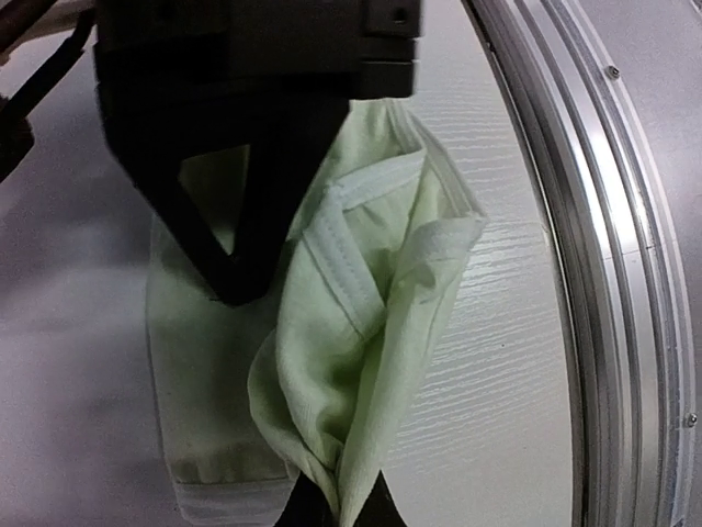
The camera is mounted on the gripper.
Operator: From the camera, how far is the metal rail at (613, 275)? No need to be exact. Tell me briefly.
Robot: Approximately 16 cm.
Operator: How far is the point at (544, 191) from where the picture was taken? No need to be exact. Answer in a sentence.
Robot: Its depth is about 18 cm.
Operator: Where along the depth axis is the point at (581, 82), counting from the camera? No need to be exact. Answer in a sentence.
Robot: Its depth is about 19 cm.
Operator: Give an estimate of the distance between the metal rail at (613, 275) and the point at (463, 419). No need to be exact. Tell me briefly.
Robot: Roughly 11 cm in a straight line.
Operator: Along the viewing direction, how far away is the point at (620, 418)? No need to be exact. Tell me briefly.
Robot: 15 cm, roughly.
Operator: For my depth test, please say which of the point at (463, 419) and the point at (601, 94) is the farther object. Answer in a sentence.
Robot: The point at (601, 94) is the farther one.
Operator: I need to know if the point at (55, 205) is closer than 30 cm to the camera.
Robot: Yep.
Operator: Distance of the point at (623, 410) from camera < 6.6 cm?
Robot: Nope.
